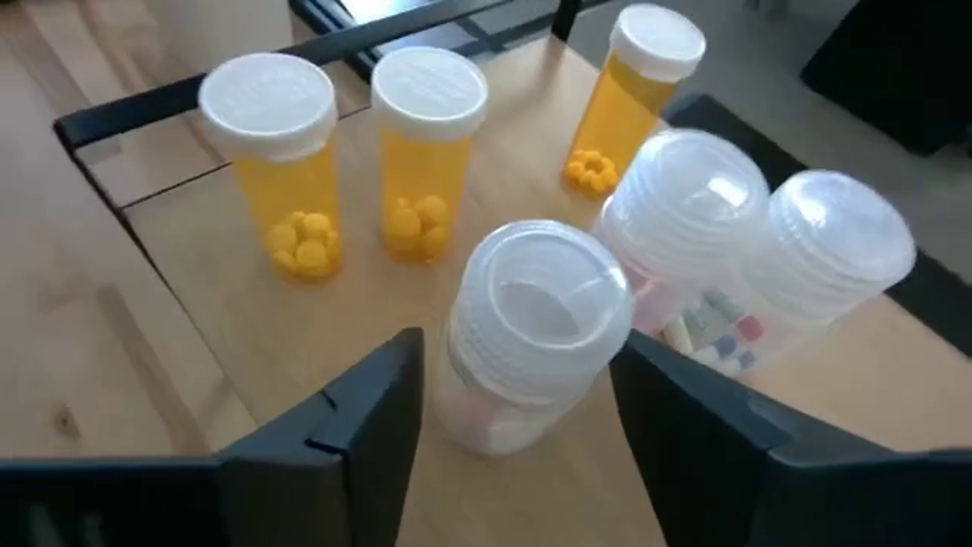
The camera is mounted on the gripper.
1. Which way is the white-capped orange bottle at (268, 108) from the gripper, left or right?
left
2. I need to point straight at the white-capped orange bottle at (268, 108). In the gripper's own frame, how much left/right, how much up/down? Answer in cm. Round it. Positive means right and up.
(-5, 5)
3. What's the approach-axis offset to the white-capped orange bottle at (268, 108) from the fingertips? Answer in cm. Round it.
1
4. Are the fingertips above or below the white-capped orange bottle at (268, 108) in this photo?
below
